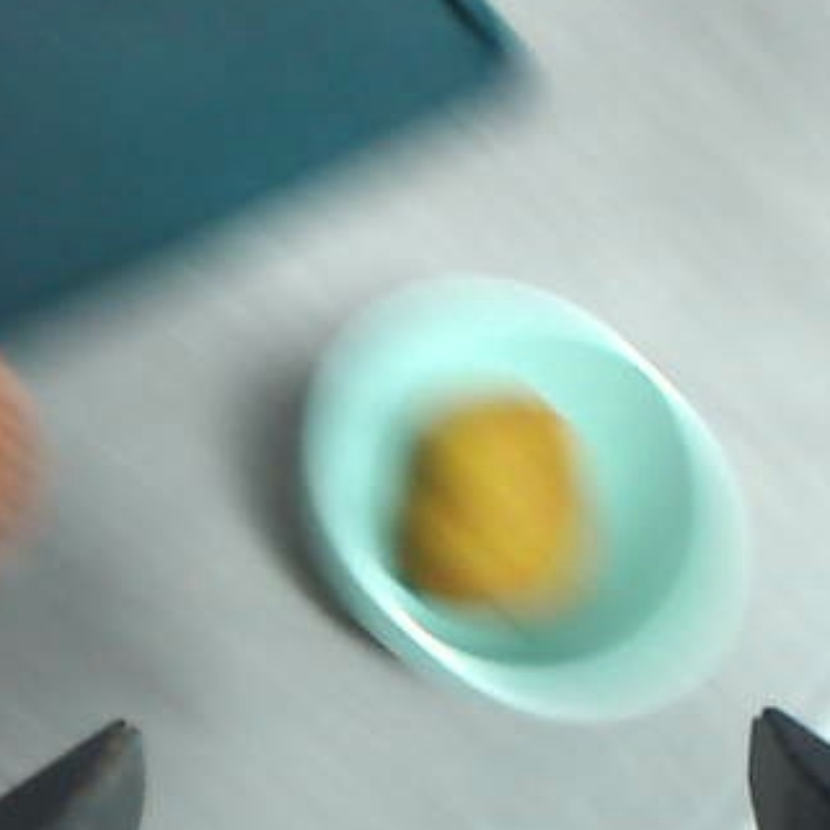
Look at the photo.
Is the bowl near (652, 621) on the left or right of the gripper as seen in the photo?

Right.

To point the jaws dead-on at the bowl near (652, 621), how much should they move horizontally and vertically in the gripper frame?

Right: 5.7 centimeters / down: 9.0 centimeters.

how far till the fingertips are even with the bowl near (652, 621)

19.7 centimeters.

